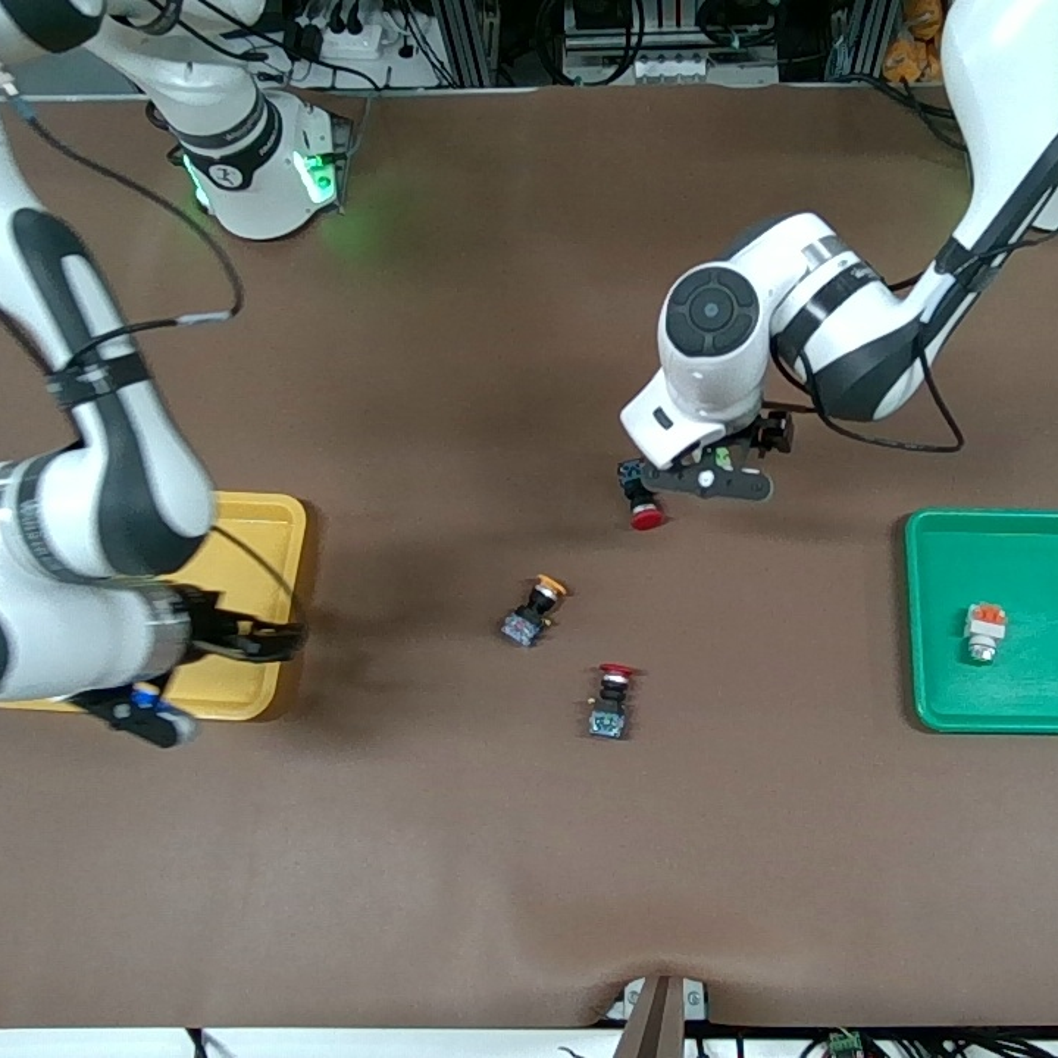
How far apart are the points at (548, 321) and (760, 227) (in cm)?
53.3
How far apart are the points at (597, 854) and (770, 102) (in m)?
1.019
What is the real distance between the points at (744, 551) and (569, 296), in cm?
40.9
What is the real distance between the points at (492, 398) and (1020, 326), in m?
0.671
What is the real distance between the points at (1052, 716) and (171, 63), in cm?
119.2
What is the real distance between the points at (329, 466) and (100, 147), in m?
0.618
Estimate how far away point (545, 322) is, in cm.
123.3
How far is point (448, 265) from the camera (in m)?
1.266
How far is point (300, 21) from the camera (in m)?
2.249
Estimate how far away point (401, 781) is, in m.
1.039
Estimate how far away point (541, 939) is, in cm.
97.2
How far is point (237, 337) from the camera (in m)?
1.234
